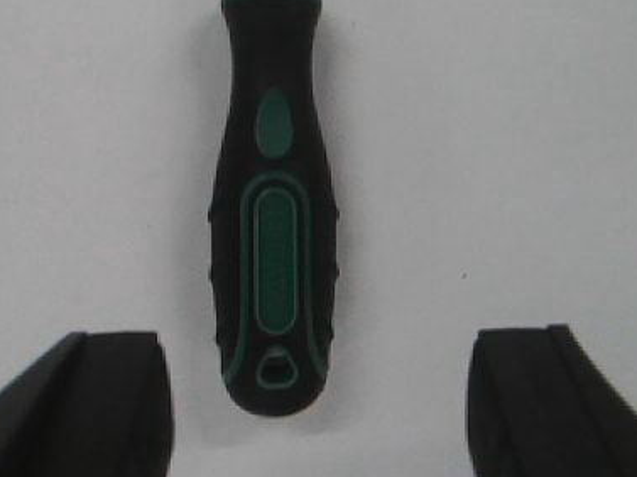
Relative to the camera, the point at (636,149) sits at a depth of 24 cm.
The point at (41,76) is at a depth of 22 cm.
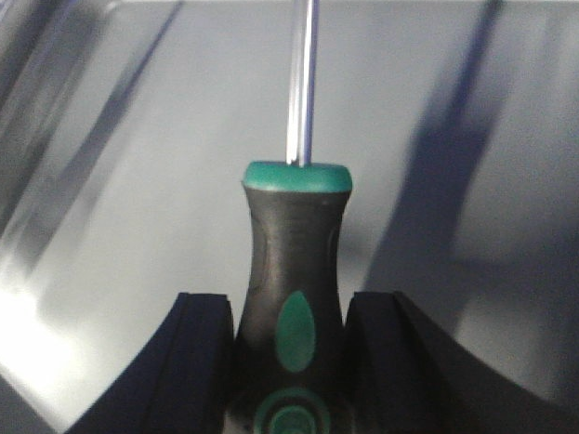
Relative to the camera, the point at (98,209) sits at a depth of 25 cm.
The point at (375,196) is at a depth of 18 cm.
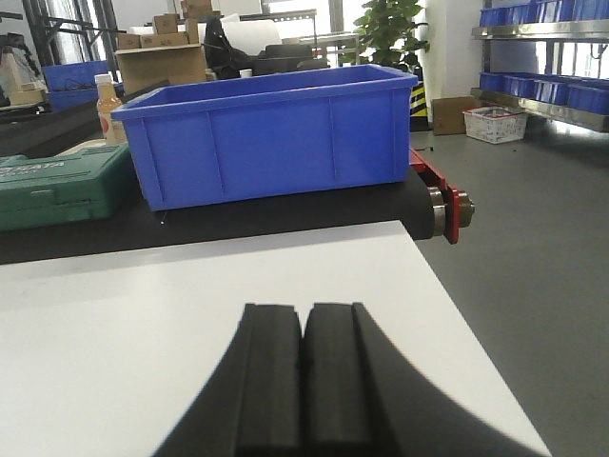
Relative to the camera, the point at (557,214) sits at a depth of 246 cm.
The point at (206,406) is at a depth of 8 cm.
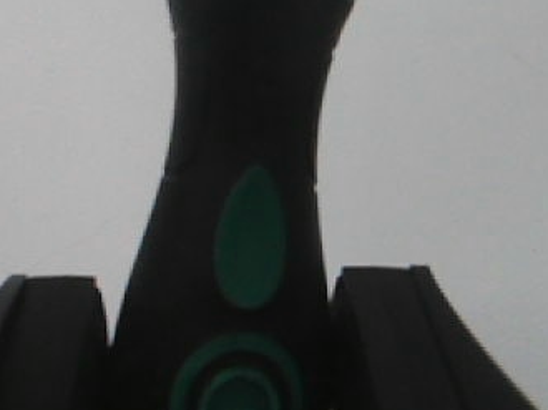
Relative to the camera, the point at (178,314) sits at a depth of 10 cm.
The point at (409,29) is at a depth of 27 cm.
